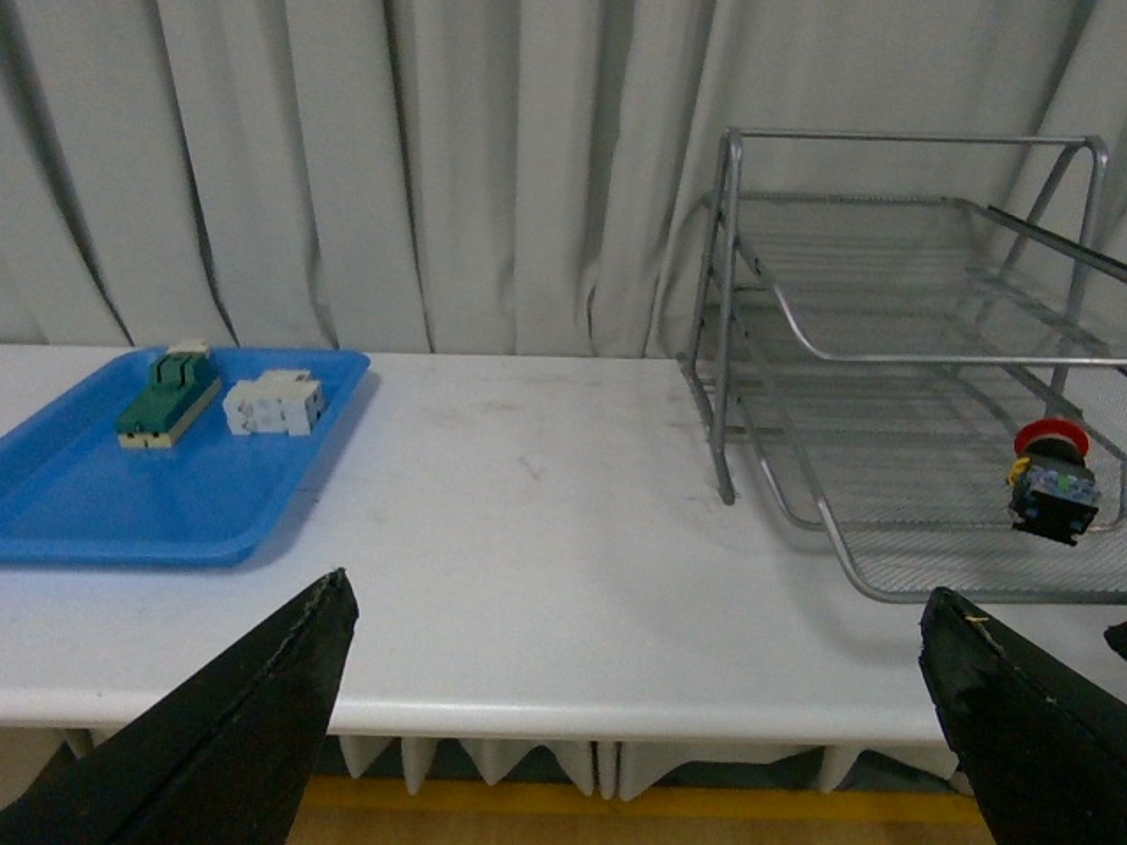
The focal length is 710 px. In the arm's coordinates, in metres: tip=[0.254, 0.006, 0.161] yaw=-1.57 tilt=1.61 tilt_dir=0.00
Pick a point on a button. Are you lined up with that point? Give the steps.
Button: pixel (1053, 479)
Going straight down, the gripper lands: below the picture
Error right in the picture ~ 0.269 m
Error up in the picture ~ 0.250 m
Picture right, in the arm's axes = (cos(yaw), sin(yaw)) = (cos(-1.57), sin(-1.57)) = (0.001, -1.000)
Picture up, in the arm's axes = (-sin(yaw), cos(yaw)) = (1.000, 0.001)
Move = error right * picture right + error up * picture up = 0.269 * (0.001, -1.000) + 0.250 * (1.000, 0.001) = (0.250, -0.269) m
New position = tip + move = (0.254, 0.006) + (0.250, -0.269) = (0.504, -0.263) m
Distance to move = sqrt(0.250**2 + (-0.269)**2) = 0.367 m
Lined up (within 0.02 m)? 0.367 >= 0.02, so no
